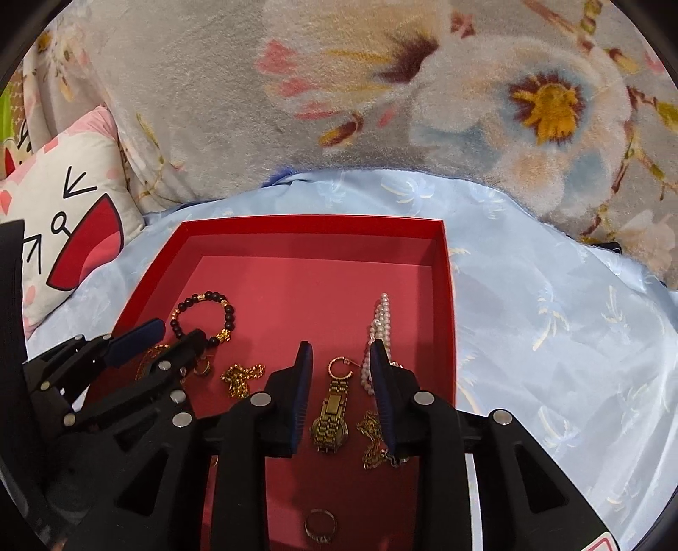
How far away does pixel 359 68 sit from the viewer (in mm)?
161

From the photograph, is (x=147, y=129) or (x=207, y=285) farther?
(x=147, y=129)

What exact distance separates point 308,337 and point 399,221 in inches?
4.20

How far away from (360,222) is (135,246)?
339 mm

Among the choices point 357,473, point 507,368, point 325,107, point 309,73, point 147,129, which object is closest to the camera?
point 357,473

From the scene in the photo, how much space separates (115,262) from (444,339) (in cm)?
40.5

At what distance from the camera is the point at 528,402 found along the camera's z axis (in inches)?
5.24

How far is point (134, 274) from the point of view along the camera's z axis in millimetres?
260

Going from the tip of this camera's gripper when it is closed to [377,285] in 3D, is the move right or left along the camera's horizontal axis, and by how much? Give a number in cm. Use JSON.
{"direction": "right", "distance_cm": 2.8}

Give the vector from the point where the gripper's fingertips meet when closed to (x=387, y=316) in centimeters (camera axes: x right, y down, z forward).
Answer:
(2.9, -1.6, 4.0)

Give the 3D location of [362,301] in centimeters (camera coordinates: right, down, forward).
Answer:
(1.7, 1.3, 19.9)

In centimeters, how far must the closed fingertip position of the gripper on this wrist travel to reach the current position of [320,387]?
4.7

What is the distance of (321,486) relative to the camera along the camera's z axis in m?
0.122

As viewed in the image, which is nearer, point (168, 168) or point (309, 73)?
point (309, 73)

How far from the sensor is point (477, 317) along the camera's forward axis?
0.174m

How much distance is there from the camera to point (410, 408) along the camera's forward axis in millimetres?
76

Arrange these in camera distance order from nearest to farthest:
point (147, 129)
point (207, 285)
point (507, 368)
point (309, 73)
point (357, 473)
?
1. point (357, 473)
2. point (507, 368)
3. point (309, 73)
4. point (207, 285)
5. point (147, 129)

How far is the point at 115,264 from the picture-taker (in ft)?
0.876

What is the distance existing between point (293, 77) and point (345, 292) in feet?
0.666

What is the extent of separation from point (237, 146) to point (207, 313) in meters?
0.204

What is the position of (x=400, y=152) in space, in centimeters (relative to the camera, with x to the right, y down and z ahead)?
(5.8, -12.9, 22.6)

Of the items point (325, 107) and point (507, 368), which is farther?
point (325, 107)

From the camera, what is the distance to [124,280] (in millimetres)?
253

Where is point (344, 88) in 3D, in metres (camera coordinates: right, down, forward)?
(0.003, -0.172, 0.182)

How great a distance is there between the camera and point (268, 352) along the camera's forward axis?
18.2cm

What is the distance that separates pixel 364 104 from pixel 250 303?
0.660 ft

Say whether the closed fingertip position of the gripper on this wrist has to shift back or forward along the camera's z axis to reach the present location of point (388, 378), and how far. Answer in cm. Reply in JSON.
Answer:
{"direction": "back", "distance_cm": 3.9}
